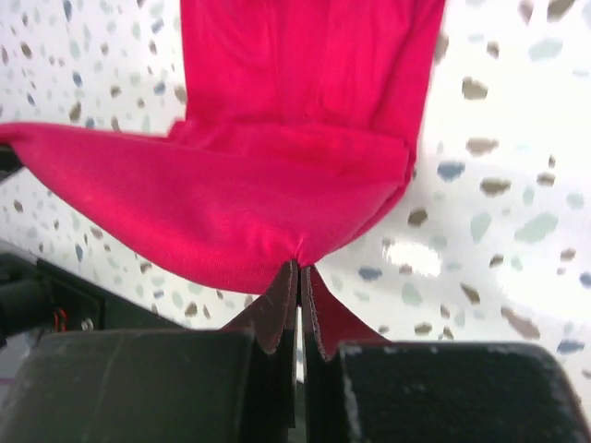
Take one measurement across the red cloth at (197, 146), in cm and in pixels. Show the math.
Real span ≈ 25.2 cm
Endpoints: (12, 146), (415, 146)
Apparent span = 415 − 12 = 403 px
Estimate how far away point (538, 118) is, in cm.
24.0
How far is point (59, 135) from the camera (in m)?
0.198
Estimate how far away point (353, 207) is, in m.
0.213
